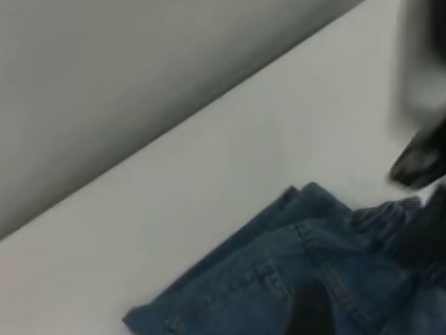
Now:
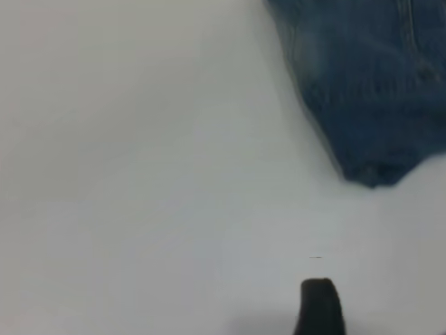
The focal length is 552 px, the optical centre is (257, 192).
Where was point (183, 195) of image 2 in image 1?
out of view
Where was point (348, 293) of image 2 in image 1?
out of view
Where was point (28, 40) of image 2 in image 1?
out of view
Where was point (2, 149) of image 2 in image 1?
out of view
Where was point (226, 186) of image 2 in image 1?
out of view
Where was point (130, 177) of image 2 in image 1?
out of view
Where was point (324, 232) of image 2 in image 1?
out of view
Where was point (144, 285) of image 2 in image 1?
out of view
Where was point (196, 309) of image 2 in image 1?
out of view
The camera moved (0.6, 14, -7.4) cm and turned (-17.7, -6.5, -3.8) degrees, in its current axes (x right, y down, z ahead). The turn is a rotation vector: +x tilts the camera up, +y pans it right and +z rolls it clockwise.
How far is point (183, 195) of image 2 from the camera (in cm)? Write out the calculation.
Match in image 1: out of view, so can't triangulate
Estimated depth ≈ 54.9 cm
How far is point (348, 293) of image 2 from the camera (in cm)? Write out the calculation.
Match in image 1: out of view, so can't triangulate
Estimated depth ≈ 52.3 cm
